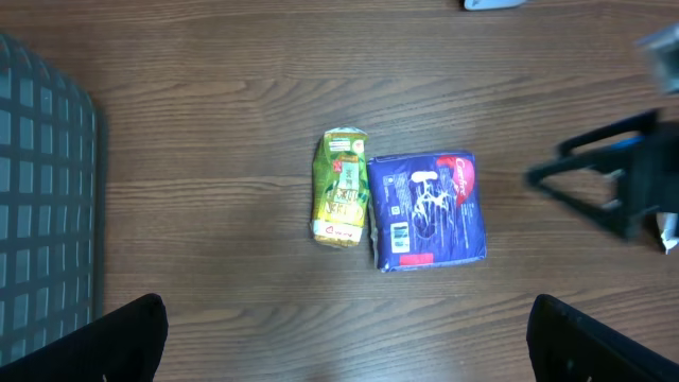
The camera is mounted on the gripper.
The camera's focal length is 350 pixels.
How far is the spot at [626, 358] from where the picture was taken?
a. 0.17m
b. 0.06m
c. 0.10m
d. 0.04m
b
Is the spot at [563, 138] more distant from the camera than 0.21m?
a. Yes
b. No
a
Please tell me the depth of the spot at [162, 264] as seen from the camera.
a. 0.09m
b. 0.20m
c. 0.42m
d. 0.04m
c
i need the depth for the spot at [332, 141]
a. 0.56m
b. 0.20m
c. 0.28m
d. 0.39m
d
